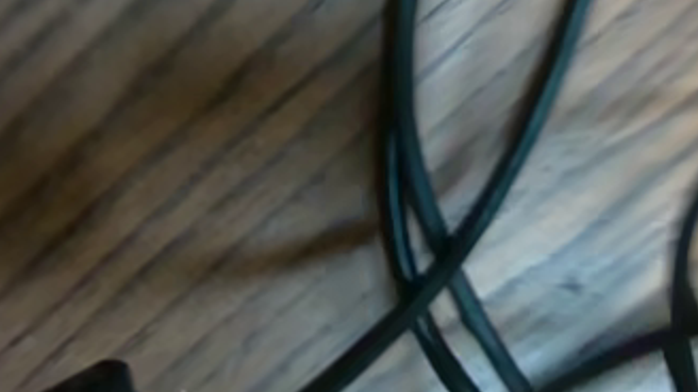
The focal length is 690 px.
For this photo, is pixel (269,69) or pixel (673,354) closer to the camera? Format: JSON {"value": "pixel (269,69)"}
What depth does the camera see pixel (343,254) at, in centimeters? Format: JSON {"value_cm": 13.4}
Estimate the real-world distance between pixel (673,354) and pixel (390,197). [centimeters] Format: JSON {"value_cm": 7.6}
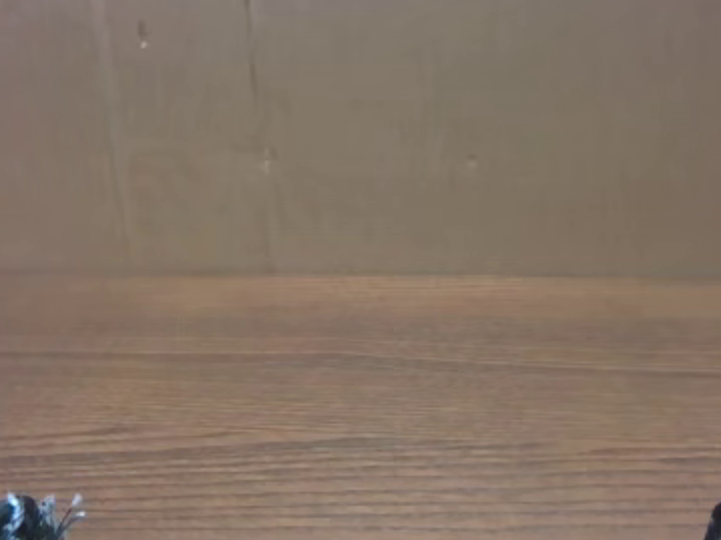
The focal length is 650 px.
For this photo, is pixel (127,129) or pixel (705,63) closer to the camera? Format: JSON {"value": "pixel (705,63)"}
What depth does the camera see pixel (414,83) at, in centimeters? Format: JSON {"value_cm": 57.0}
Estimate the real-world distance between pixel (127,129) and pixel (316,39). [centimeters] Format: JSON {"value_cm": 20.0}
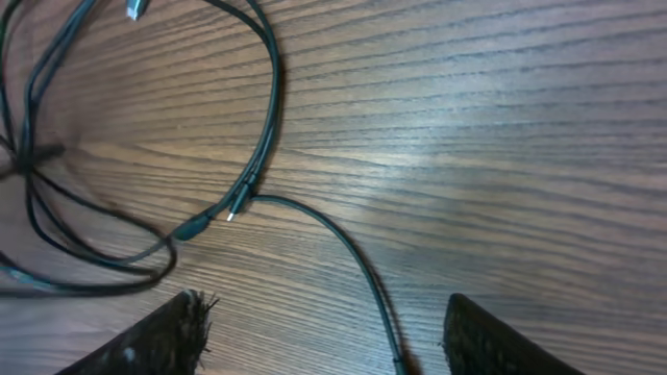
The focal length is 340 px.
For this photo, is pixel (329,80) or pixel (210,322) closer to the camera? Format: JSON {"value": "pixel (329,80)"}
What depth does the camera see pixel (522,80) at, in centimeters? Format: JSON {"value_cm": 16.7}
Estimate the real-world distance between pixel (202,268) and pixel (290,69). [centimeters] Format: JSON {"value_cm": 15.5}
